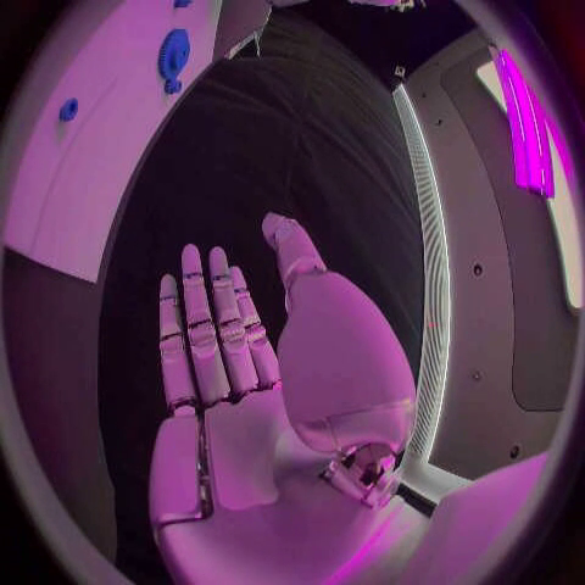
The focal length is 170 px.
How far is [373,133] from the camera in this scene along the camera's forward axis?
107.9 cm

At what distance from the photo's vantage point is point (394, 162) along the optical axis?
1.150m

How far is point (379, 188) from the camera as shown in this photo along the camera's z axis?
103.3 centimetres
